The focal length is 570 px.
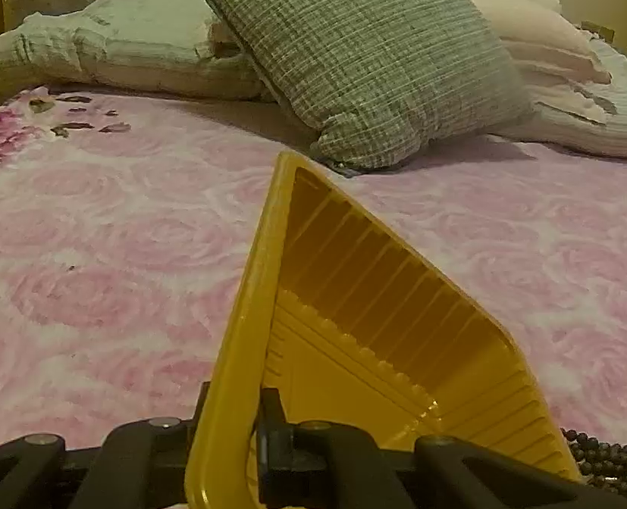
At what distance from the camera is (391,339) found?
14.03 inches

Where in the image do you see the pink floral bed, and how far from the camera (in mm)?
(30, 251), 441 mm

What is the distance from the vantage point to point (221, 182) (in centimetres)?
62.2

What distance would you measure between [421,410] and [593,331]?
22.3cm

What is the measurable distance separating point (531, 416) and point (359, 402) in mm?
99

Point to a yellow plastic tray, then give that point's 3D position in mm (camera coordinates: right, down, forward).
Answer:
[334,311], at (13, 35, 345)

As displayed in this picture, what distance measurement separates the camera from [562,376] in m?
0.408

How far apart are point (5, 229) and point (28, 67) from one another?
1.723 ft

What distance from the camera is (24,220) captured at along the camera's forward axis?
48.6 cm

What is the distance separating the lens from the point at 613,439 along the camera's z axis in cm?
34.8

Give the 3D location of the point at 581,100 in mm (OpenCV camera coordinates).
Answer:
(510, -287, 954)

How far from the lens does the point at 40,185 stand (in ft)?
1.819

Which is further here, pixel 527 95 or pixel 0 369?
pixel 527 95

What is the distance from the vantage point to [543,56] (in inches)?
36.80

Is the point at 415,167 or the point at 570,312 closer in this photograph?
the point at 570,312

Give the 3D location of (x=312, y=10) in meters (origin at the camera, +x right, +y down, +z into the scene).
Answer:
(0.005, -0.331, 0.718)

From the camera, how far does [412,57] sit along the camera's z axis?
0.722m

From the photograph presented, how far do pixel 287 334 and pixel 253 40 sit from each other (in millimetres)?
557

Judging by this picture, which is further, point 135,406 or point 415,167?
point 415,167
